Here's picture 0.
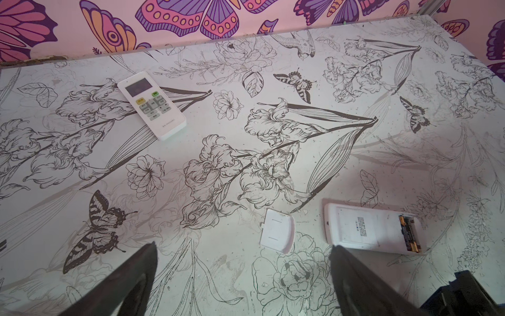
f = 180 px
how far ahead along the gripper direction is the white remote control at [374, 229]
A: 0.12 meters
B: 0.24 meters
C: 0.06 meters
A
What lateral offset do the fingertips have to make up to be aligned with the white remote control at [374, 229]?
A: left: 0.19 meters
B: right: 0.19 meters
B
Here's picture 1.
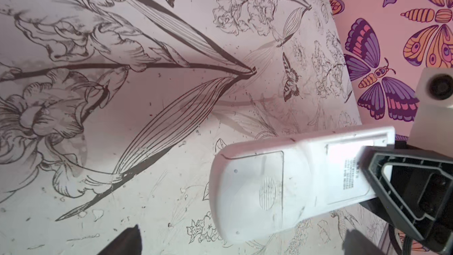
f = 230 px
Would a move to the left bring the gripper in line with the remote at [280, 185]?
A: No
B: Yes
A
